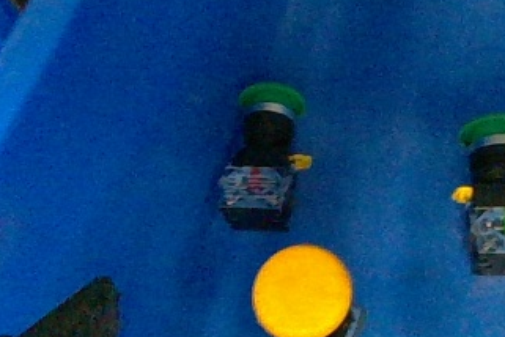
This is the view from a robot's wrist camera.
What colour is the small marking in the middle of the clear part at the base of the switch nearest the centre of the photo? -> Red
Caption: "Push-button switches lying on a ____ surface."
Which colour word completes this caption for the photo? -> Blue
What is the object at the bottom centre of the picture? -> It is a push-button switch with a round yellow cap.
How wide is the round yellow-capped push-button switch near [301, 296] from the gripper's point of view? -> about 39 mm
